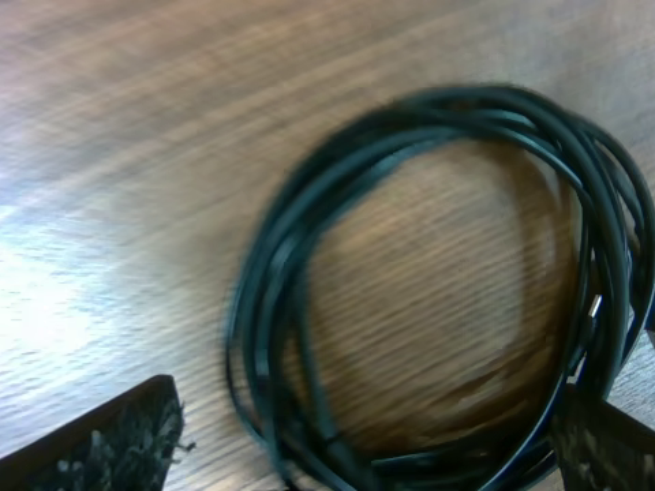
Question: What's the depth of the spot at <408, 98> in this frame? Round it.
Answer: The spot at <408, 98> appears at a camera distance of 13 cm.

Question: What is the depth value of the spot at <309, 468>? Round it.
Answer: In camera coordinates, the spot at <309, 468> has a depth of 12 cm.

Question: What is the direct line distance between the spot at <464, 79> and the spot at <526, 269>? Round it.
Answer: The distance of the spot at <464, 79> from the spot at <526, 269> is about 6 cm.

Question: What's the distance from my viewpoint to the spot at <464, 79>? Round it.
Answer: The image puts the spot at <464, 79> at a depth of 13 cm.

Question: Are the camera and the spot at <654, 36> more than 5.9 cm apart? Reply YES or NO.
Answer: YES.

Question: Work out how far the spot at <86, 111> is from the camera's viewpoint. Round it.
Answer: The range from the camera to the spot at <86, 111> is 12 cm.

